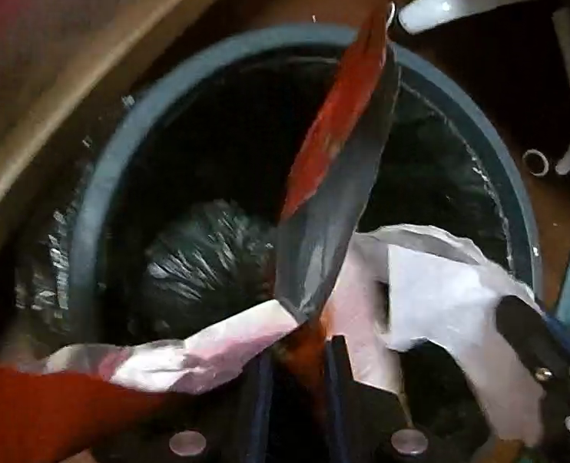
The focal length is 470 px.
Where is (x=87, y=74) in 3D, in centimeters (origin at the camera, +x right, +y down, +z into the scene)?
(-10.4, -8.3, 22.5)

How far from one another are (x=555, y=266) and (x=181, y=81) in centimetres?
74.6

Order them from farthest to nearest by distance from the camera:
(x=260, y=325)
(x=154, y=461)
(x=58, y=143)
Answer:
(x=58, y=143) > (x=260, y=325) > (x=154, y=461)

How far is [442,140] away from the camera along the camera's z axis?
283mm

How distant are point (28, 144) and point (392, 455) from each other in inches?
8.58

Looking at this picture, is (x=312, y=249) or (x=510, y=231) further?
(x=510, y=231)

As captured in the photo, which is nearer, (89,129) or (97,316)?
(97,316)

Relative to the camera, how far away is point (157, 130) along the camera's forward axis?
0.634 ft

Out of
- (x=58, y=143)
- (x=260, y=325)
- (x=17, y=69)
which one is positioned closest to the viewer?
(x=260, y=325)

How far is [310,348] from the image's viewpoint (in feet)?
0.421

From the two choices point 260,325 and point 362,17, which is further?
point 362,17

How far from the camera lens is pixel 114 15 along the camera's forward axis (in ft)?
0.721

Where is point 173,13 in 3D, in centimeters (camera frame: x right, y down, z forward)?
(-6.7, -12.9, 25.4)

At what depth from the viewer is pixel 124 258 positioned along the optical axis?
20.4 centimetres

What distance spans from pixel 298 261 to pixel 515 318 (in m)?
0.102

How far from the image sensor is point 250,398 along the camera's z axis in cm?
9.2

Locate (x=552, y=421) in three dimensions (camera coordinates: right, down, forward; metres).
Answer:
(0.083, 0.059, 0.122)

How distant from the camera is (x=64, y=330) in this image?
17.6 centimetres

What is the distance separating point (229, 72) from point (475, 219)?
7.39 inches

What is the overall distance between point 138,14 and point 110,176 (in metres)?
0.117

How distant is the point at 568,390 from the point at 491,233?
17.5 cm

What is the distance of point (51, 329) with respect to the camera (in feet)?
0.608

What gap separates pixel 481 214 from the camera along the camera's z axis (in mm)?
293
